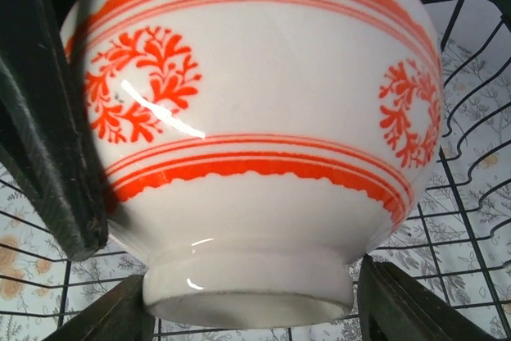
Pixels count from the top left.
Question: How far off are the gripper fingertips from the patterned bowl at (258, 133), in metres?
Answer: 0.051

